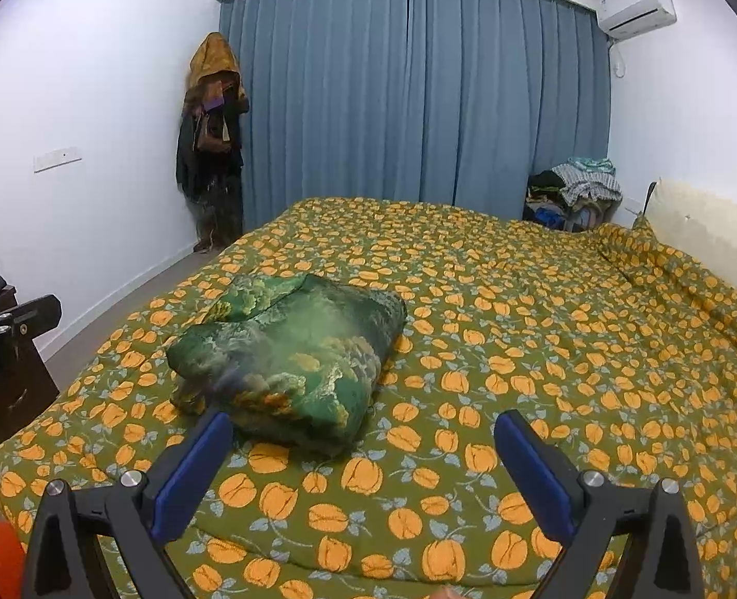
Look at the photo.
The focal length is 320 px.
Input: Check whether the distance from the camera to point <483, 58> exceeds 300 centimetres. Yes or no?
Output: No
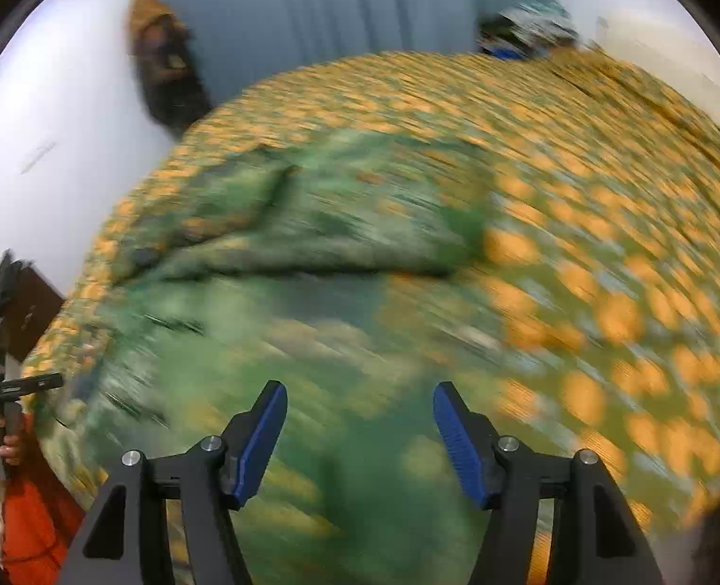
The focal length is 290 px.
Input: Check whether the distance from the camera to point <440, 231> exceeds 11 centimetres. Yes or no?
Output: Yes
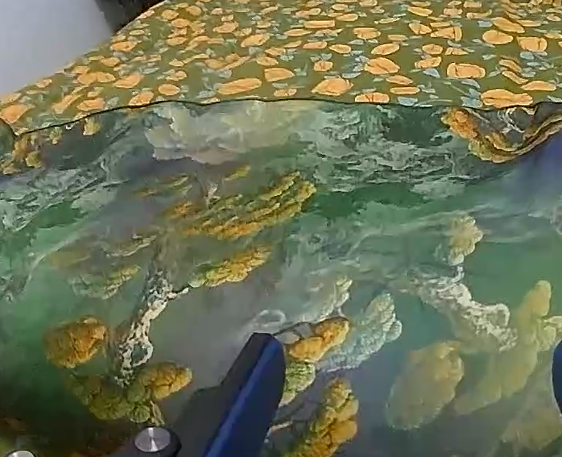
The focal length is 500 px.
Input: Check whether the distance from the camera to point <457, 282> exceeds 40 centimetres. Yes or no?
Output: No
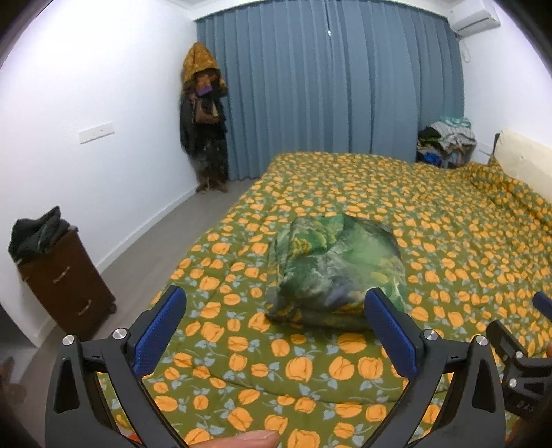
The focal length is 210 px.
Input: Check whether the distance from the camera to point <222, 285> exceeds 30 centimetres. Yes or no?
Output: Yes
